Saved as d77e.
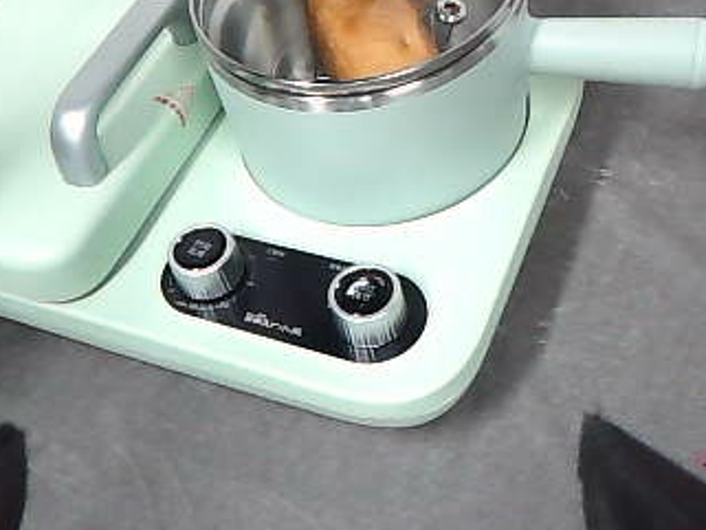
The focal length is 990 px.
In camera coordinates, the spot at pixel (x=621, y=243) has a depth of twenty inches.
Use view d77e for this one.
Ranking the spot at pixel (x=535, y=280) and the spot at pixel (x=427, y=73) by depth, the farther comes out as the spot at pixel (x=535, y=280).
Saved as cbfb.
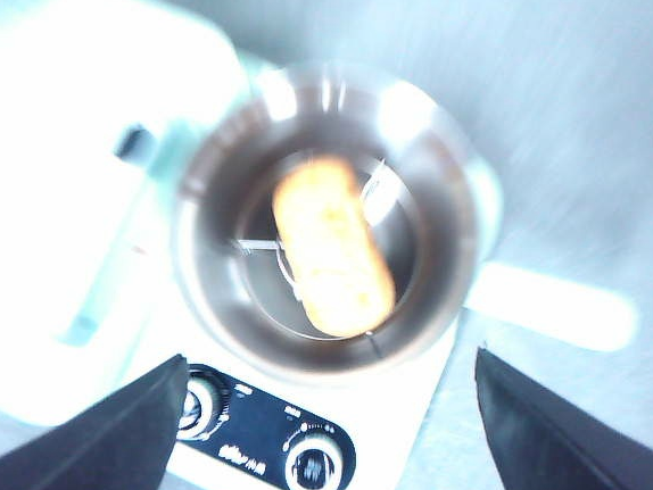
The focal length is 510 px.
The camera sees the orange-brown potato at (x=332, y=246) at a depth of ten inches.
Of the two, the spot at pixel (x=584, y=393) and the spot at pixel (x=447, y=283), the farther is the spot at pixel (x=584, y=393).
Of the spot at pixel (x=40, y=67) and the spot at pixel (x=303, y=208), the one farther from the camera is the spot at pixel (x=40, y=67).
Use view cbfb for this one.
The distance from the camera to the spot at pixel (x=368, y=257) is ten inches.
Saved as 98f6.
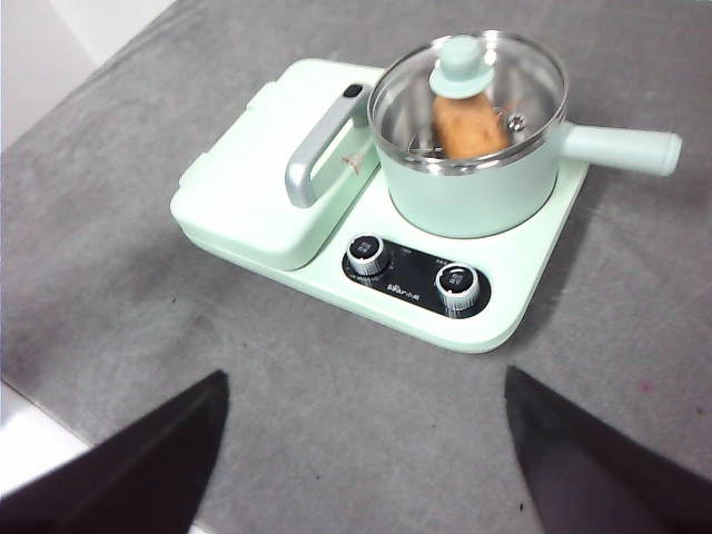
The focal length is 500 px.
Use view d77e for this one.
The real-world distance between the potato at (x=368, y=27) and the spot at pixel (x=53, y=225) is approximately seven inches.
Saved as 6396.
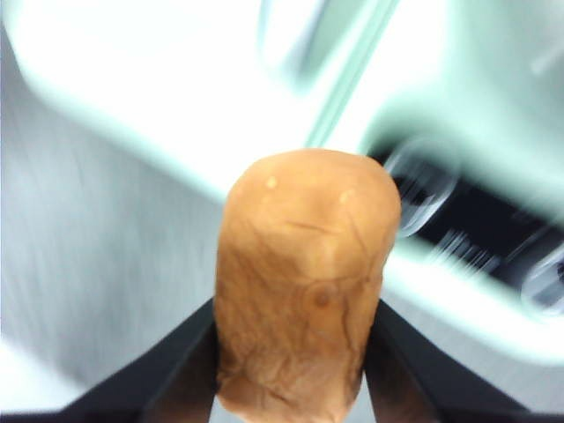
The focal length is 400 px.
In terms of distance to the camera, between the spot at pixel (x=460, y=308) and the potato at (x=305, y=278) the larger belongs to the spot at pixel (x=460, y=308).
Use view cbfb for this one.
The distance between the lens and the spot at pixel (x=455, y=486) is fourteen inches.
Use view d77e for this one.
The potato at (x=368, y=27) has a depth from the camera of eighteen inches.
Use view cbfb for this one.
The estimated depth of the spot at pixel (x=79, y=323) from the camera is eleven inches.
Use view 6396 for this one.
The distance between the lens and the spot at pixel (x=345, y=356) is four inches.
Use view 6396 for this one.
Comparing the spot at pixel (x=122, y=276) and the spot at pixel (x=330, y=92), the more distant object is the spot at pixel (x=122, y=276).
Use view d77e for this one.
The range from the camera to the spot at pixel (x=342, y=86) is sixteen inches.
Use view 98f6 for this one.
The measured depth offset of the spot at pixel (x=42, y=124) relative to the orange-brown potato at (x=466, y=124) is sixteen inches.
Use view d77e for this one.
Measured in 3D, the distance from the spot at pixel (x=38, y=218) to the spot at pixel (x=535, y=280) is ten inches.
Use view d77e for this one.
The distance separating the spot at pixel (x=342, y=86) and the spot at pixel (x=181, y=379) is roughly seven inches.
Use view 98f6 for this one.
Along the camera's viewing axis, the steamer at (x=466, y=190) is fifteen inches out.
